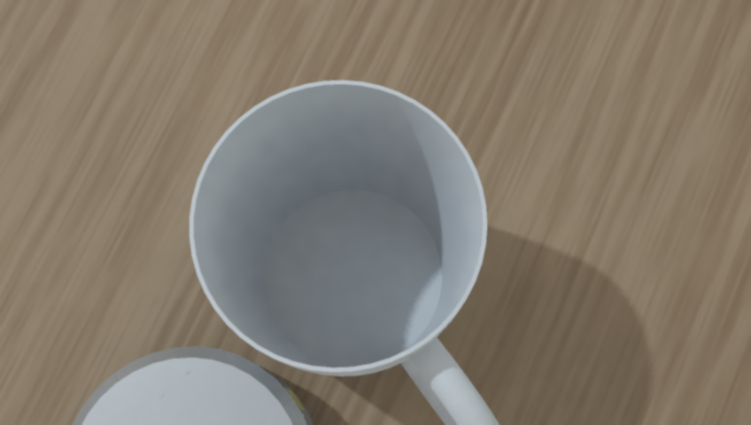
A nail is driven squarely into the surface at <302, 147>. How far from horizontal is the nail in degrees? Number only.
4
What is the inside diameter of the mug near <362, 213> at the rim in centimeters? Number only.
7.8
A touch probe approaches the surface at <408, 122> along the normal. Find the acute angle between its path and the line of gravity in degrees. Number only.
88
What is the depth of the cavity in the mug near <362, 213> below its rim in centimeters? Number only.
9.6
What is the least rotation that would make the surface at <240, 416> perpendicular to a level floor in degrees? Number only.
90
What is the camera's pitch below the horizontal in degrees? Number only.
77
